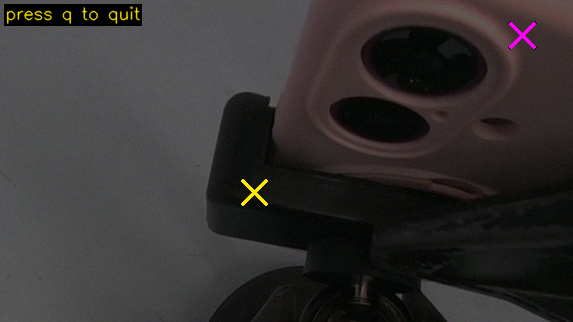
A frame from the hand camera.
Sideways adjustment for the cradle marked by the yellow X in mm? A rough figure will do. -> 20 millimetres to the left
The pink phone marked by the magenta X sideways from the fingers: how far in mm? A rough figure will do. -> 23 millimetres to the right
